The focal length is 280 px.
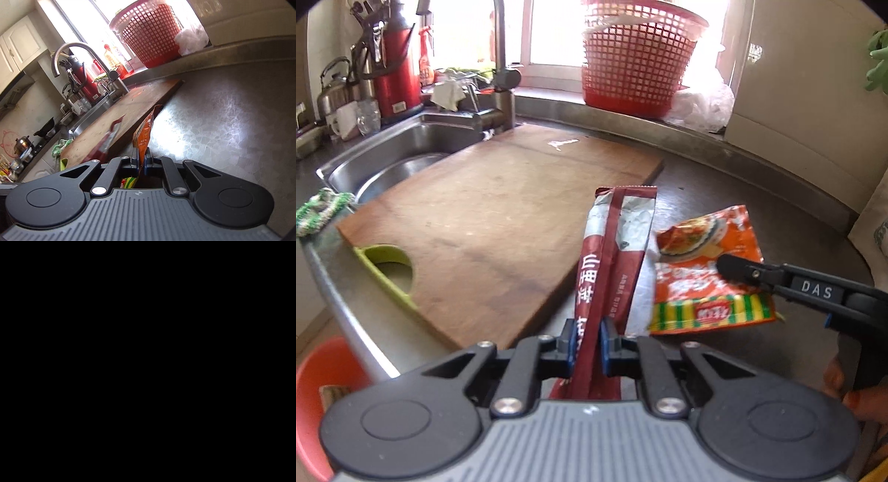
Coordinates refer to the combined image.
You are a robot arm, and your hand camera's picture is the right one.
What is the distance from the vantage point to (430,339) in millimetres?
170

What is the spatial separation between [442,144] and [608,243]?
662mm

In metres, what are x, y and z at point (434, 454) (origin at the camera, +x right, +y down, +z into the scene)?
(-0.032, 0.040, 0.040)

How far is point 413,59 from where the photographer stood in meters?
0.492

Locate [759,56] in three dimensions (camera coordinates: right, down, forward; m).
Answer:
(0.264, -0.315, 0.283)

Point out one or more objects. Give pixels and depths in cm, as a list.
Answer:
- red wrapper (614,256): 14.1 cm

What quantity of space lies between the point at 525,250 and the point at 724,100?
1.381 feet

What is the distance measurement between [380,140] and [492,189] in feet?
1.729

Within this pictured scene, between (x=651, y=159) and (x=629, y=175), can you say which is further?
(x=651, y=159)

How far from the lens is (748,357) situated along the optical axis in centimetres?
18.0

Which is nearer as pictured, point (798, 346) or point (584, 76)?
point (798, 346)

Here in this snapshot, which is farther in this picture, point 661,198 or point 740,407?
point 661,198

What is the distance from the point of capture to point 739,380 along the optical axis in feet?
0.218

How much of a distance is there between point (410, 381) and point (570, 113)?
53.6 cm

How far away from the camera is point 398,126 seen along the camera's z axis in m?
0.534

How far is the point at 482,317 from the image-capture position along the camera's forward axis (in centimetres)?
16.6

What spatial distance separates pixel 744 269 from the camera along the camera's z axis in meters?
0.172

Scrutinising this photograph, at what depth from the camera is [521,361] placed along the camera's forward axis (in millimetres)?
81
